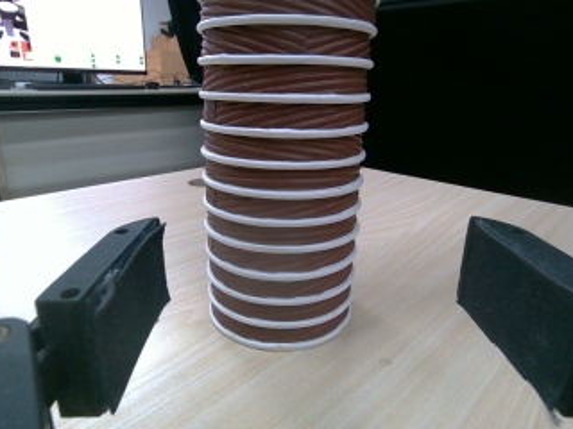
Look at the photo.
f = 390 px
**Question:** Along the viewing direction, how far away is the spot at column 434, row 340? I need it in centimetres.
**Answer:** 22.0 cm

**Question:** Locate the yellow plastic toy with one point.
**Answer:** Yellow plastic toy not visible

**Question:** Locate the monitor and estimate the distance from the camera (centimetres).
**Answer:** column 63, row 31, 151.4 cm

